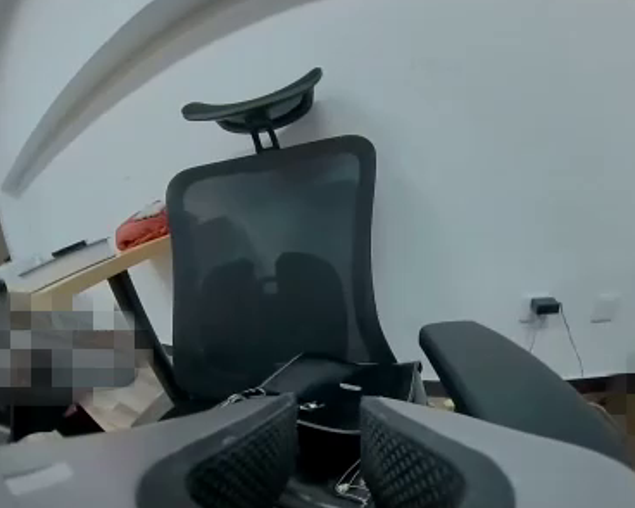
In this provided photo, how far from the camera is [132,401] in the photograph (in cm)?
97.9

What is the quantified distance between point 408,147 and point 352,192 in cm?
21.7

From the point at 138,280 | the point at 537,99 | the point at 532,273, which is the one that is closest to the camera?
the point at 537,99

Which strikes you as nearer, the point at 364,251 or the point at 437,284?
the point at 364,251

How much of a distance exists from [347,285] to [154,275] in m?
1.068

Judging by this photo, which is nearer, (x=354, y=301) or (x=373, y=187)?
(x=354, y=301)

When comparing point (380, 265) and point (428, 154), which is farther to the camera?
point (380, 265)

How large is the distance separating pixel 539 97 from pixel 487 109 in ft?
0.455

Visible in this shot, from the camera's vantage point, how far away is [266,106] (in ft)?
1.781

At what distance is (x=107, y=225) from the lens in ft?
3.671

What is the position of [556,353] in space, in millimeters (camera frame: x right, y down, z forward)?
(741, 297, 596)

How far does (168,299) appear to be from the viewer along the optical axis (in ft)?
3.843

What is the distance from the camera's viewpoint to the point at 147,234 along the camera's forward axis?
2.041 feet

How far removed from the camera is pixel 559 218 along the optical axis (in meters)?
0.518

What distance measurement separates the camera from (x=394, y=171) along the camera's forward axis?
64.4cm

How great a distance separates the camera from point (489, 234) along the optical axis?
601 mm

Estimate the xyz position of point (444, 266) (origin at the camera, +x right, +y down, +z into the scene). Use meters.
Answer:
(0.346, 0.032, 0.666)

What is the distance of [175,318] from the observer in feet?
1.707

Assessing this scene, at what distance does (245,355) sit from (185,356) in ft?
0.460

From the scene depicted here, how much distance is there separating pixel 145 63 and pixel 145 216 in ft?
2.189

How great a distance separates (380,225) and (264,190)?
31.7 centimetres

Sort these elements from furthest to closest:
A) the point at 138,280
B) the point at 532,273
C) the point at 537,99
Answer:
the point at 138,280, the point at 532,273, the point at 537,99

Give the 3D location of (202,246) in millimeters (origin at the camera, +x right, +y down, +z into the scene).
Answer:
(-257, -19, 562)
